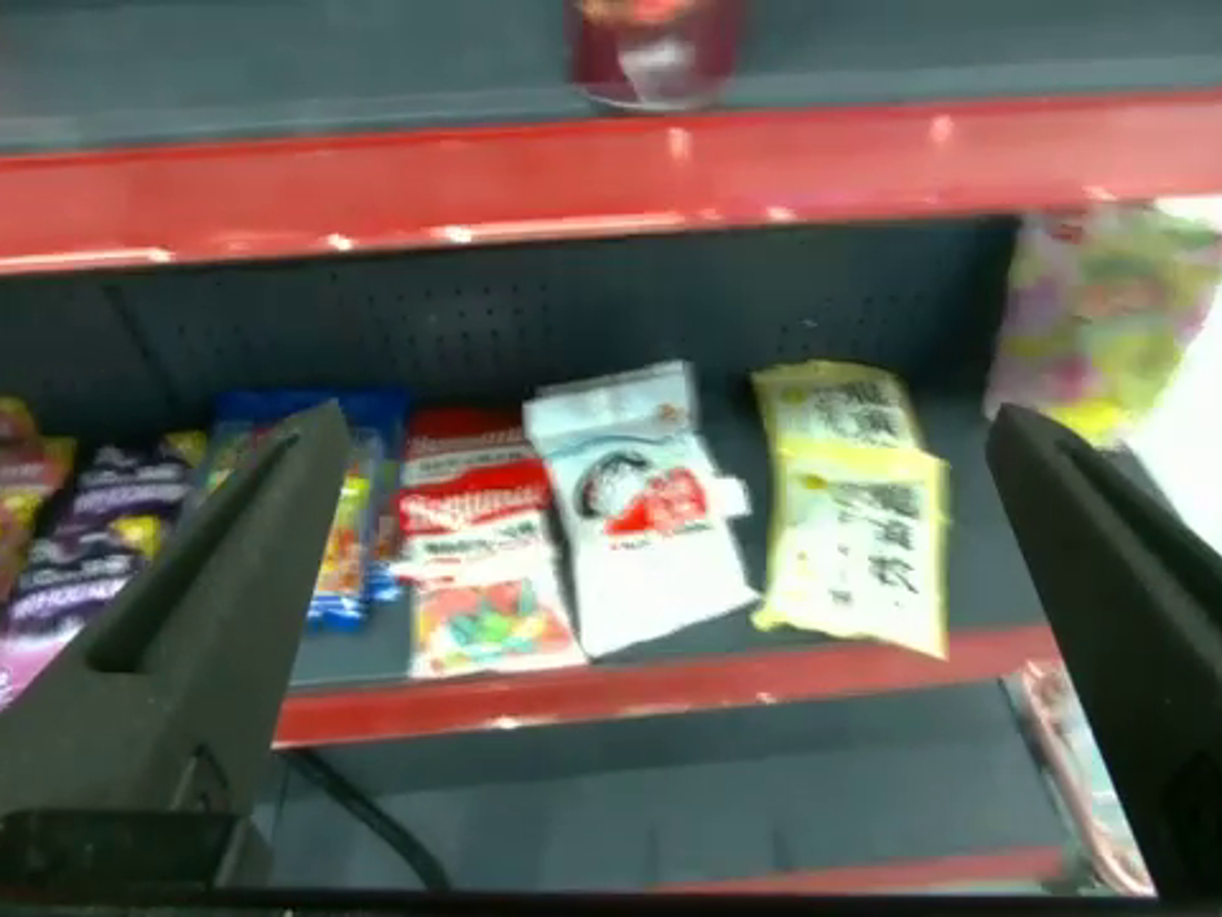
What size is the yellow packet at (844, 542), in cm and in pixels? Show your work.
Real size ~ 13.1 cm
Opposite edges: (775, 534), (944, 555)
Size in pixels = sqrt((944 - 775)**2 + (555 - 534)**2) = 170 px
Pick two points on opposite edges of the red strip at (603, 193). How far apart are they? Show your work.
Real size ~ 4.2 cm
Opposite edges: (599, 118), (606, 235)
Size in pixels = sqrt((606 - 599)**2 + (235 - 118)**2) = 117 px
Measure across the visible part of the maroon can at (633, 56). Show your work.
Real size ~ 5.8 cm
Opposite edges: (574, 56), (734, 56)
Size in pixels = 734 - 574 = 160 px
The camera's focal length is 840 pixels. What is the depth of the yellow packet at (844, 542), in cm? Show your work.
Distance = focal length * real size / size in pixels = 840 * 13.1 / 170 = 64.7 cm
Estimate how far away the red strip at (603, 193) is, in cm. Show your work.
Distance = focal length * real size / size in pixels = 840 * 4.2 / 117 = 30.2 cm
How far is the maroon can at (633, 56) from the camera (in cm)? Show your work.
Distance = focal length * real size / size in pixels = 840 * 5.8 / 160 = 30.4 cm
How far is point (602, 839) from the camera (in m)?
0.91
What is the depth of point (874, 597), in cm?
62.7
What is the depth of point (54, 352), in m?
0.72
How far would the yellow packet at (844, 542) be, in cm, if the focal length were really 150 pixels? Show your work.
Distance = focal length * real size / size in pixels = 150 * 13.1 / 170 = 11.6 cm
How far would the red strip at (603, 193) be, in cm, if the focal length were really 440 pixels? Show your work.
Distance = focal length * real size / size in pixels = 440 * 4.2 / 117 = 15.8 cm
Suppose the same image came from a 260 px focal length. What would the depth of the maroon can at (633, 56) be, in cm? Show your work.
Distance = focal length * real size / size in pixels = 260 * 5.8 / 160 = 9.4 cm
